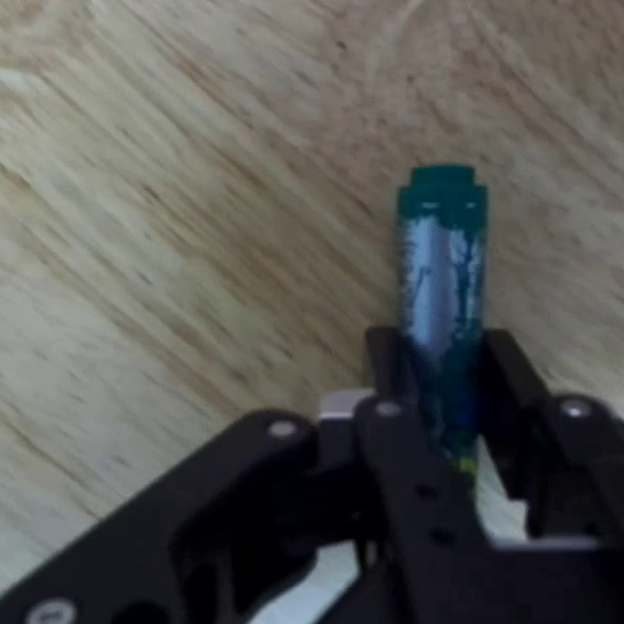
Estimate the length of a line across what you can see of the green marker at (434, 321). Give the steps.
Physical size ≈ 1.7 cm
Opposite edges: (400, 321), (480, 321)
Apparent size = 480 − 400 = 80 px
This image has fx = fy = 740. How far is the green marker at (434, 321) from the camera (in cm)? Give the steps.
Distance from the camera = focal length × physical size ÷ apparent size = 740 × 1.7 ÷ 80 = 15.7 cm
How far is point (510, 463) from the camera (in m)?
0.144
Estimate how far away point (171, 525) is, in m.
0.097
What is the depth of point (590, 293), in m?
0.175
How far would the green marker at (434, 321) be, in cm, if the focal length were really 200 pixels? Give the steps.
Distance from the camera = focal length × physical size ÷ apparent size = 200 × 1.7 ÷ 80 = 4.2 cm
